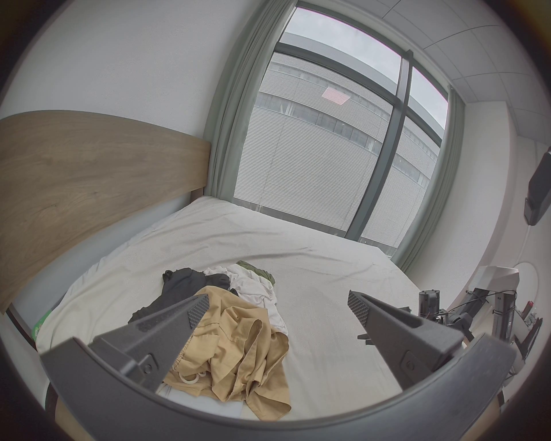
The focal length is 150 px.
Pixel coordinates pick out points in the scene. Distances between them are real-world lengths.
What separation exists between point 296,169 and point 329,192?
1.338ft

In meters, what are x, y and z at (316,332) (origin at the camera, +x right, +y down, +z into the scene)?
(0.141, 0.381, 0.421)

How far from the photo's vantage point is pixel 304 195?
1.44 m

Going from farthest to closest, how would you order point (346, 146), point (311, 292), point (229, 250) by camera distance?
point (346, 146), point (229, 250), point (311, 292)

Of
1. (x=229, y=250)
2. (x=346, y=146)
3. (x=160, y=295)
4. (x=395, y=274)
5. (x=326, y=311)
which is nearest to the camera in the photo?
(x=160, y=295)

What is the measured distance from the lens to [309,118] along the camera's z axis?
120.4cm

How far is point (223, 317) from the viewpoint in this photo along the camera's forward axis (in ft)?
1.03

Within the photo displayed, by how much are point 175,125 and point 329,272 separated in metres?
1.25

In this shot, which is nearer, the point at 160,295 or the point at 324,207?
the point at 160,295

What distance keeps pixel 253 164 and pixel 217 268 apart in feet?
3.50

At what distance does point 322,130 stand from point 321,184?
53.1cm

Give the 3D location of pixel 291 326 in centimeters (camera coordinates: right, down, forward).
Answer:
(5.3, 34.9, 42.6)

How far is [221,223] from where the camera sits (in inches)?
35.58

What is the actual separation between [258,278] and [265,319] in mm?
208

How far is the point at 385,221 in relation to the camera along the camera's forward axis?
145.6 cm

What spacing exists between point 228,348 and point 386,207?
5.952 ft

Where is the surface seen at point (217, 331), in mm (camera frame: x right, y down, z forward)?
(-114, 220, 241)

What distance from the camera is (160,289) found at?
0.37 metres

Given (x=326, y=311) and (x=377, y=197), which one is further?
(x=377, y=197)

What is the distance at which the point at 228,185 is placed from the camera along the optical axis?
1.26 meters

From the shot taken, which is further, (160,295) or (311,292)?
(311,292)

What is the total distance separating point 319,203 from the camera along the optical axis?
1479mm

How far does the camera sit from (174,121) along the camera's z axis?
66.9cm
